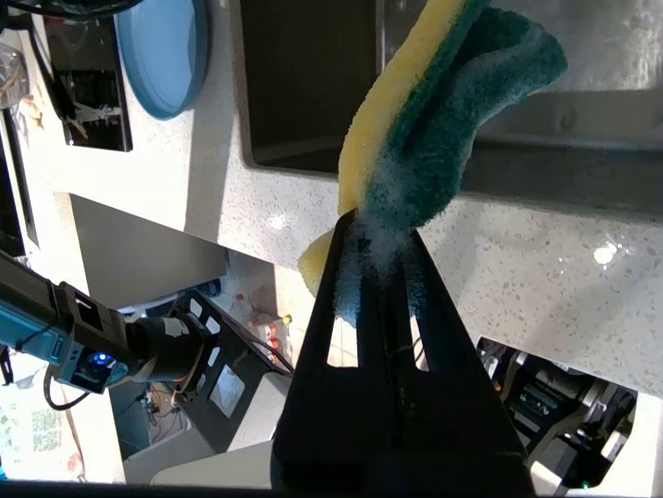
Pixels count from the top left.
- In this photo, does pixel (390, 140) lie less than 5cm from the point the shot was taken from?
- No.
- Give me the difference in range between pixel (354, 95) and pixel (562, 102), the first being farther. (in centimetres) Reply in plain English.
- 13.9cm more distance.
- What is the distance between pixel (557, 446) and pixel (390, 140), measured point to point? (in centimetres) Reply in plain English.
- Around 120.2cm.
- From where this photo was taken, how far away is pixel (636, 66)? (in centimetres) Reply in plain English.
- Maybe 39.4cm.
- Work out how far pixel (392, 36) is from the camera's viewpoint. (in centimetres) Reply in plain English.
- About 56.3cm from the camera.
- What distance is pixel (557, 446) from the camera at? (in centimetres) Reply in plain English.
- Looks like 108.1cm.
